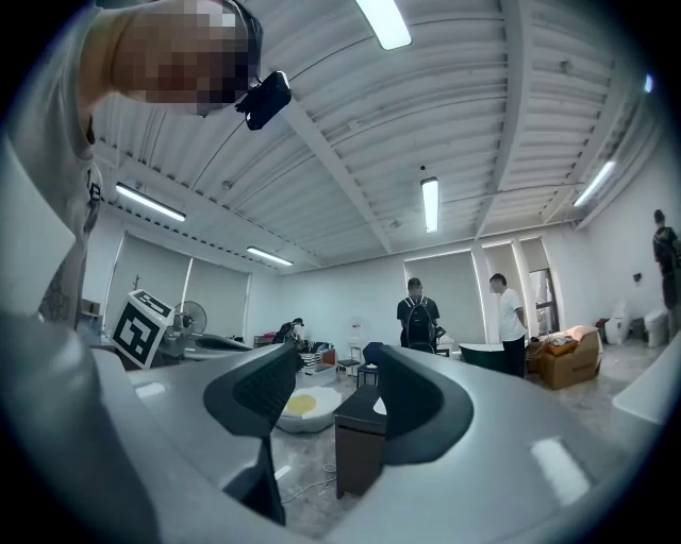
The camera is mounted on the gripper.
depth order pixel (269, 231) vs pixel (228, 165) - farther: Pixel (269, 231)
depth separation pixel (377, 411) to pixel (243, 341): 3.2 m
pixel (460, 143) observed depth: 1.2 m
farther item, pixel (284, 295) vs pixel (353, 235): Pixel (284, 295)
